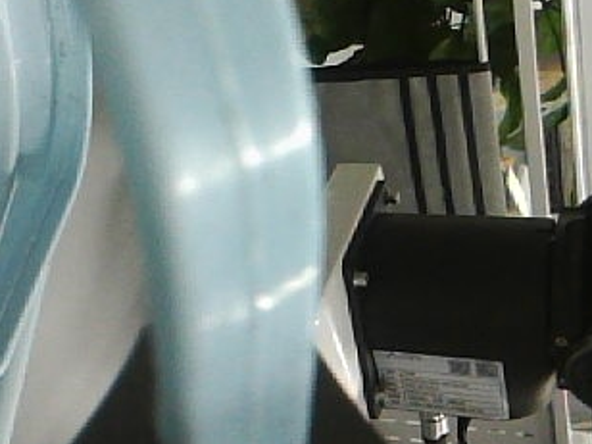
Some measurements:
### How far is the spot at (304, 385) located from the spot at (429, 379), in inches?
14.7 inches

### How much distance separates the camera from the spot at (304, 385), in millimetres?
82 millimetres

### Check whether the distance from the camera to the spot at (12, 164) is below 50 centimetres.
Yes

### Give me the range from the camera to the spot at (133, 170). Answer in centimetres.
6.8 centimetres

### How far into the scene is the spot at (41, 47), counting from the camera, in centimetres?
28.6 centimetres

